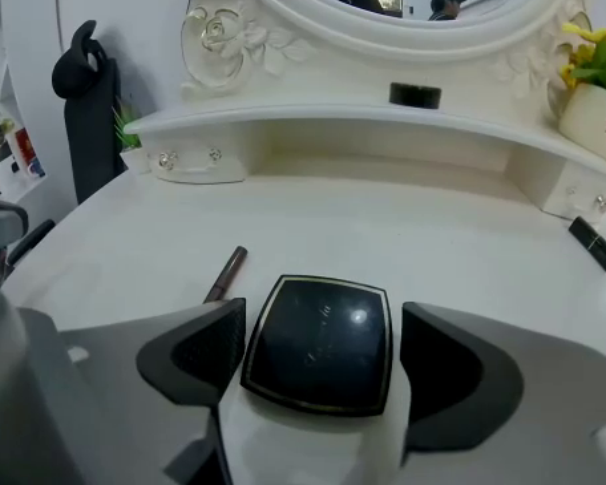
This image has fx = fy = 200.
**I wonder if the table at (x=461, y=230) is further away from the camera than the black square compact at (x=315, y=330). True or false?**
true

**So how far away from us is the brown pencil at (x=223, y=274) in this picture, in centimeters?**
13.7 centimeters

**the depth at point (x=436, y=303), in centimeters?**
11.4 centimeters

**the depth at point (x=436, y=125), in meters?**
0.131 meters

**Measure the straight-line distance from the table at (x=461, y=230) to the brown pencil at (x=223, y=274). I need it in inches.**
8.0 inches

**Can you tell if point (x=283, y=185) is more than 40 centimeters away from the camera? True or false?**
false

